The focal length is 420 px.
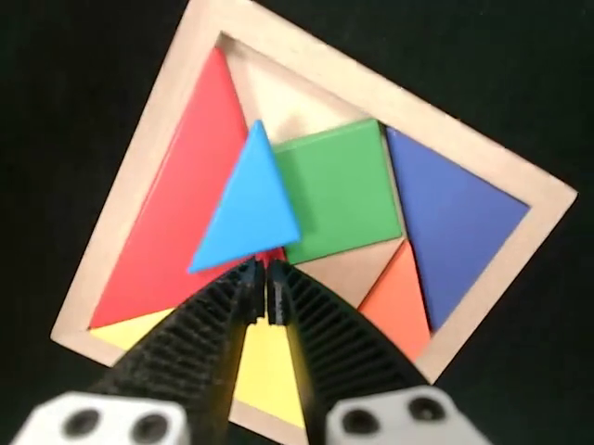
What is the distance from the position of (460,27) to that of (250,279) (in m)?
0.094

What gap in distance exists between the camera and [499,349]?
0.148m

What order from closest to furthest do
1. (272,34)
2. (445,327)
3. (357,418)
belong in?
(357,418) < (272,34) < (445,327)

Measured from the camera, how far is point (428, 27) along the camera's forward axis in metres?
0.121

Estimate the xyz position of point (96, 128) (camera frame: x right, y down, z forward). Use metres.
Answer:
(-0.059, -0.026, 0.128)

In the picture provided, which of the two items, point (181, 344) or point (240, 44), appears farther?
point (240, 44)

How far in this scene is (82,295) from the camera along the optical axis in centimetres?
13.8

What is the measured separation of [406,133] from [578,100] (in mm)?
52

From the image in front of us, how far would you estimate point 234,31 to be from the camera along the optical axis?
0.117m

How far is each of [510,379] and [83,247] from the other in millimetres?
155

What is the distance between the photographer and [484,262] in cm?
13.3

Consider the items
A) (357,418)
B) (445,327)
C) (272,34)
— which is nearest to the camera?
(357,418)

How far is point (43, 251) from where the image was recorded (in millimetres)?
138

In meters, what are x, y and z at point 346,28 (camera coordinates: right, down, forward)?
(0.016, -0.054, 0.121)

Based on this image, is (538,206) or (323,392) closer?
(323,392)

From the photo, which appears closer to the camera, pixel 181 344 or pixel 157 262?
pixel 181 344

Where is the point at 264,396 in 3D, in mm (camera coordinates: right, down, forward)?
(-10, 64, 149)

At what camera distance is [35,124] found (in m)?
0.128

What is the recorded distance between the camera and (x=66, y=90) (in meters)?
0.125

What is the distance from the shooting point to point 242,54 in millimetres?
121

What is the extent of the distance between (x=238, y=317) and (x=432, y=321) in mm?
67

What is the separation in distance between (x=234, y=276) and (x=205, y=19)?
0.234 feet
